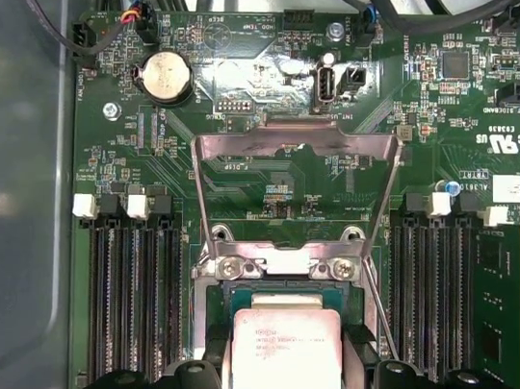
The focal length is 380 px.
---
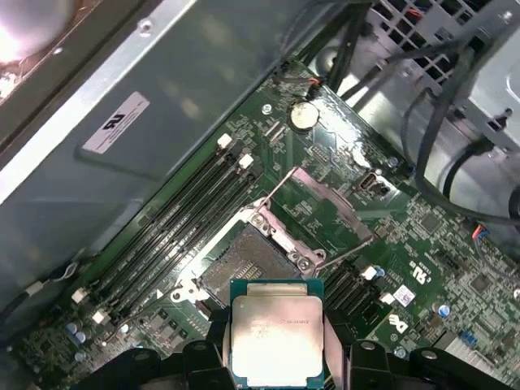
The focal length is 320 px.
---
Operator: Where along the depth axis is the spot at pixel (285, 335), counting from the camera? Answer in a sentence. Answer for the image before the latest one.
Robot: Its depth is about 15 centimetres.
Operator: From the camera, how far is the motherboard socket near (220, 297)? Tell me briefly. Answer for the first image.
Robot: Somewhere near 16 centimetres.
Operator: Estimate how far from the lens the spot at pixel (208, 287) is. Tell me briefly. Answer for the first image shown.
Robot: 16 centimetres or so.
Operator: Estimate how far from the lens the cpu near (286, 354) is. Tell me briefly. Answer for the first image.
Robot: Close to 15 centimetres.
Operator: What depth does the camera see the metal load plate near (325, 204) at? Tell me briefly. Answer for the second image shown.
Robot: About 24 centimetres from the camera.
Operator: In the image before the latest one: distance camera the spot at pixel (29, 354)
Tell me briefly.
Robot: Maybe 14 centimetres.
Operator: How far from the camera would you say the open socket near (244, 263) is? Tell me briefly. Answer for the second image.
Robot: Maybe 24 centimetres.
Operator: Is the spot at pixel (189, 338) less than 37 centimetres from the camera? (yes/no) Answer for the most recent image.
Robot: Yes.
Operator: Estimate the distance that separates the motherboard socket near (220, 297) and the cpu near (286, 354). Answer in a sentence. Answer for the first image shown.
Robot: The distance is about 4 centimetres.
